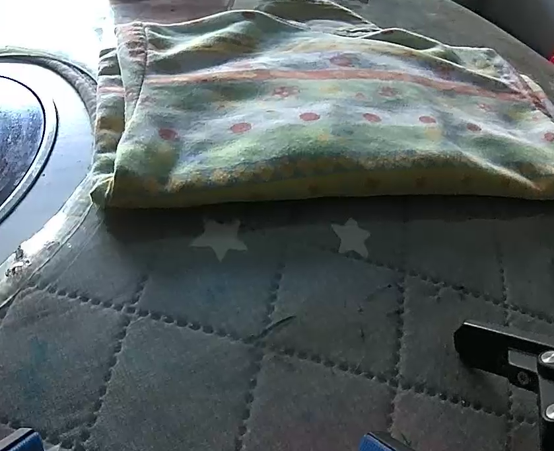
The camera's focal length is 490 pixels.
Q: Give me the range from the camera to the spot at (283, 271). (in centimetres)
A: 20.3 cm
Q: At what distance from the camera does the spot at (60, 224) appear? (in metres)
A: 0.205 m
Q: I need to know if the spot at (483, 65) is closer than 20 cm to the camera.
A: no
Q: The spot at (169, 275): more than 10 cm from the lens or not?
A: yes
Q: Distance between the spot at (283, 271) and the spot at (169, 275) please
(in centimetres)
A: 4.7 cm
